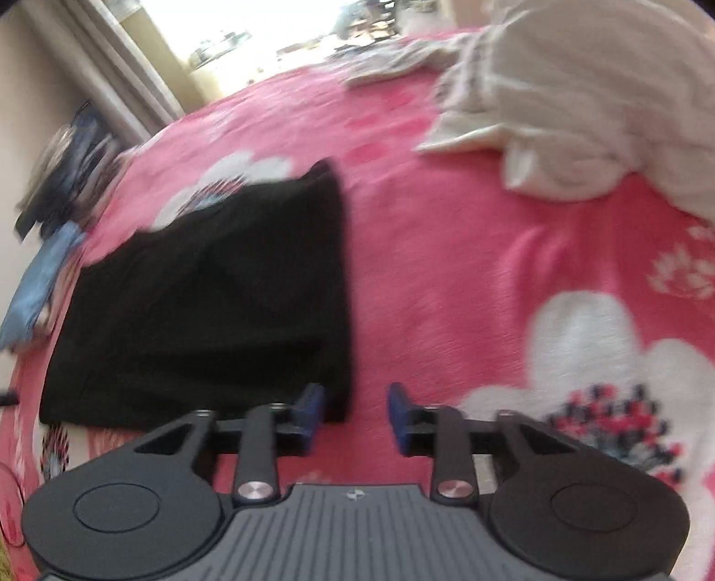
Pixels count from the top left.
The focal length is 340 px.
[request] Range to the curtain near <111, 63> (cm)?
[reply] About 109 centimetres
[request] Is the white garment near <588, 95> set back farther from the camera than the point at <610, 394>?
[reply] Yes
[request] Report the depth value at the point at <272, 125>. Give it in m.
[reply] About 0.51 metres
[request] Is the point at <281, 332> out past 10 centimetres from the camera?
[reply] Yes
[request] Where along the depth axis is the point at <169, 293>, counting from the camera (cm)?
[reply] About 33 centimetres
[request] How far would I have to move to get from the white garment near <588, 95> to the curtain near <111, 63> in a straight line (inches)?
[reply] About 76 inches
